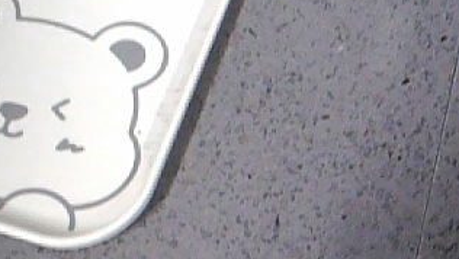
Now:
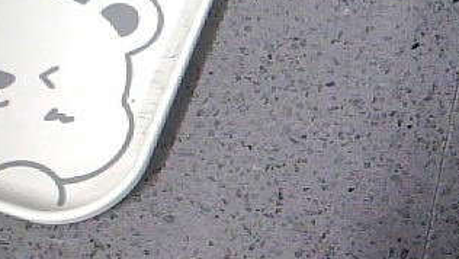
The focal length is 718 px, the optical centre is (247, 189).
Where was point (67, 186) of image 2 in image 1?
[77, 213]
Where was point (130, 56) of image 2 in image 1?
[137, 89]
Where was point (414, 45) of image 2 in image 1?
[404, 81]
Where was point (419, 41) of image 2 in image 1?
[408, 77]
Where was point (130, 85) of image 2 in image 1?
[136, 117]
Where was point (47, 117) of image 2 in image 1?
[58, 147]
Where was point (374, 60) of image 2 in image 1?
[366, 94]
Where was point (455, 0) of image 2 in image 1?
[443, 39]
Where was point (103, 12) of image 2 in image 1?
[112, 48]
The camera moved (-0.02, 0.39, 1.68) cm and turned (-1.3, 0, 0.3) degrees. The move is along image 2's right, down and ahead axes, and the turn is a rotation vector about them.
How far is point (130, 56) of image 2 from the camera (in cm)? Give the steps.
Same point in image 1: (137, 89)
Lens distortion: small
Without the rotation = (137, 89) rotated by (1.3, 0, -0.3) degrees = (136, 73)
Disparity in y = 73 - 56 = 17 px
Pixels from centre = 73 - 189 = -116 px
Depth = (focal length * move down - pixels from centre * move ahead) / disparity = (718 * 0.39 - (-116) * 1.68) / 17 = (280.02 - (-194.88)) / 17 = 474.9 / 17 = 27.9 cm
